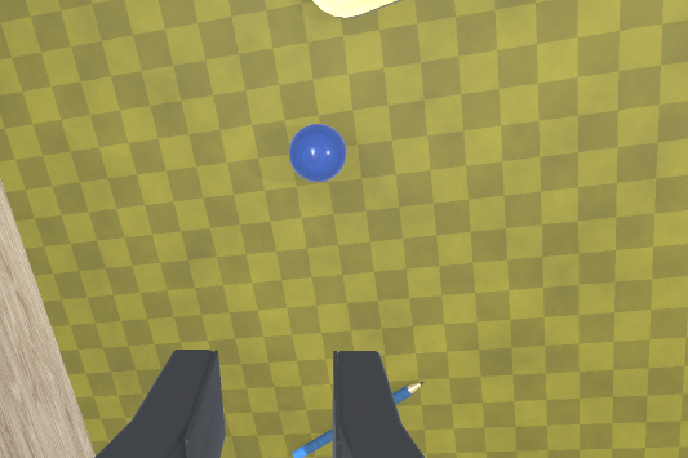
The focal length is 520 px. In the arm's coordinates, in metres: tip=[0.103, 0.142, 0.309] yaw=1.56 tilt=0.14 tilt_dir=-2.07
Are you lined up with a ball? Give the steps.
Ball: pixel (318, 152)
Spot straight below the gripper: (361, 154)
Gap right in the image ~ -0.027 m
Gap up in the image ~ 0.008 m
Image right, in the arm's axes = (cos(yaw), sin(yaw)) = (cos(1.56), sin(1.56)) = (0.011, 1.000)
Image up, in the arm's axes = (-sin(yaw), cos(yaw)) = (-1.000, 0.011)
Move = gap right * image right + gap up * image up = -0.027 * (0.011, 1.000) + 0.008 * (-1.000, 0.011) = (-0.008, -0.027) m
Target = tip + move = (0.103, 0.142) + (-0.008, -0.027) = (0.095, 0.115) m
Distance to move = sqrt((-0.008)**2 + (-0.027)**2) = 0.028 m
Lined up (within 0.02 m)? 0.028 >= 0.02, so no
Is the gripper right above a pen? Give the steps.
Pen: pixel (327, 436)
Spot straight below the gripper: (361, 154)
Gap right in the image ~ -0.022 m
Gap up in the image ~ -0.262 m
Image right, in the arm's axes = (cos(yaw), sin(yaw)) = (cos(1.56), sin(1.56)) = (0.011, 1.000)
Image up, in the arm's axes = (-sin(yaw), cos(yaw)) = (-1.000, 0.011)
Move = gap right * image right + gap up * image up = -0.022 * (0.011, 1.000) + (-0.262) * (-1.000, 0.011) = (0.262, -0.025) m
Target = tip + move = (0.103, 0.142) + (0.262, -0.025) = (0.365, 0.117) m
Distance to move = sqrt(0.262**2 + (-0.025)**2) = 0.263 m
Lined up (within 0.02 m)? 0.263 >= 0.02, so no
